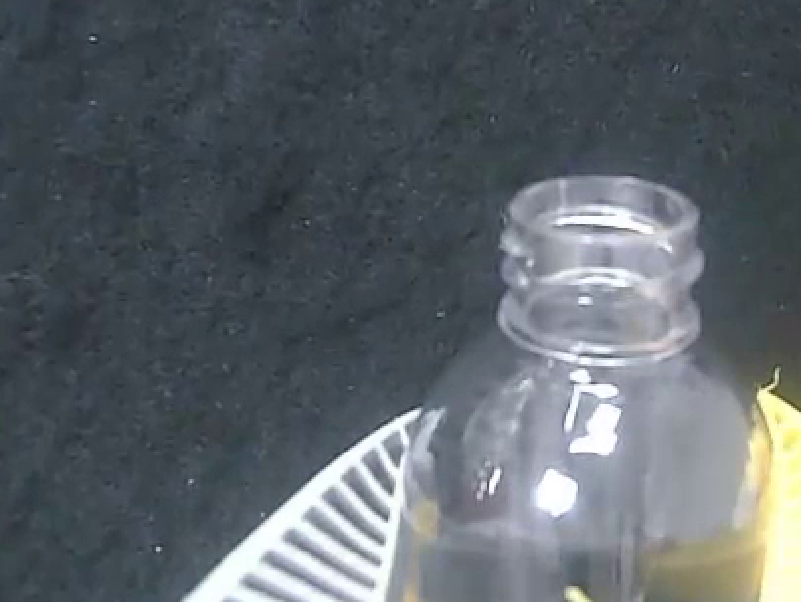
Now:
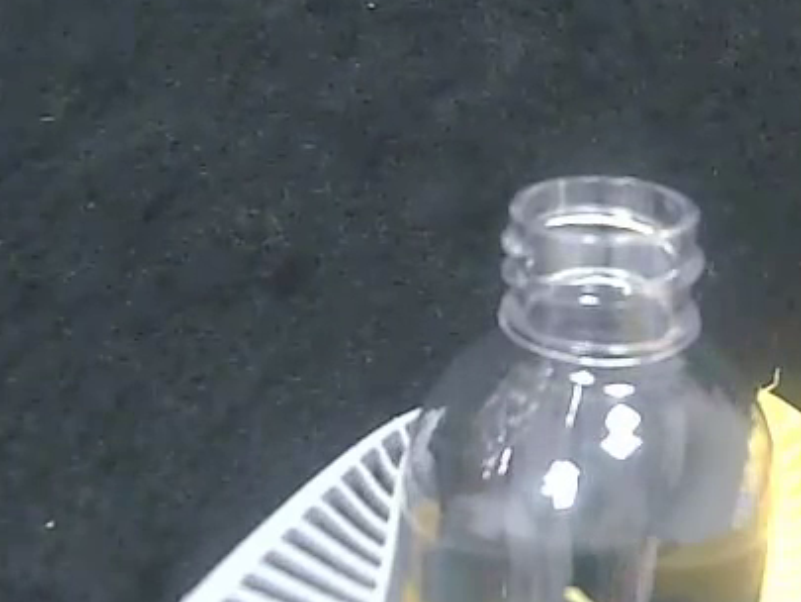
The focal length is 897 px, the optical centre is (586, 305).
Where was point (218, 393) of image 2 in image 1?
[13, 466]
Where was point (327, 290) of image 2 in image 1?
[106, 335]
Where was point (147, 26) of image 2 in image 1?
out of view
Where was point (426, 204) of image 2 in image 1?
[194, 224]
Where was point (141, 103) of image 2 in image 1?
out of view
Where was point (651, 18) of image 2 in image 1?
out of view
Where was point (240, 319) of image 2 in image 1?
[20, 387]
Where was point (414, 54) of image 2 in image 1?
[150, 76]
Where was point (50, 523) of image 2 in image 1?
out of view
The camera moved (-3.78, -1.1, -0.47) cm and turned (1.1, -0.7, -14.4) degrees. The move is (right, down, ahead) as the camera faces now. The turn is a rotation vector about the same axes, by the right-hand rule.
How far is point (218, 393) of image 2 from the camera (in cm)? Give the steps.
Match in image 1: (13, 466)
Lens distortion: small
With the camera's turn undone = (13, 466) rotated by (-1.1, 0.7, 14.4) degrees = (3, 337)
Shift in x = 3 - 218 = -215 px
Pixels from centre = 3 - 586 = -583 px
Depth = (focal length × move right - pixels from centre × move ahead) / shift = (897 × (-3.78) - (-583) × (-0.47)) / (-215) = (-3390.66 - 274.01) / (-215) = -3664.67 / (-215) = 17.0 cm
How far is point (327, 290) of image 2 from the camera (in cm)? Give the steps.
Match in image 1: (106, 335)
Lens distortion: small
With the camera's turn undone = (106, 335) rotated by (-1.1, 0.7, 14.4) degrees = (126, 234)
Shift in x = 126 - 327 = -201 px
Pixels from centre = 126 - 586 = -460 px
Depth = (focal length × move right - pixels from centre × move ahead) / shift = (897 × (-3.78) - (-460) × (-0.47)) / (-201) = (-3390.66 - 216.2) / (-201) = -3606.86 / (-201) = 17.9 cm
